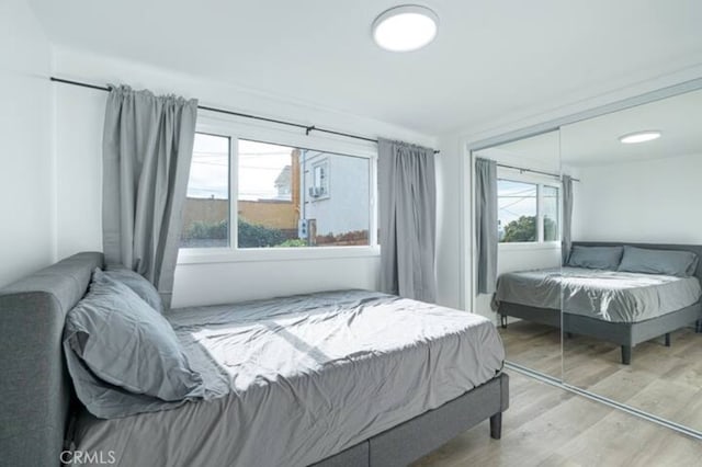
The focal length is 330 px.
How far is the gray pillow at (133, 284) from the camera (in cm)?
182.3
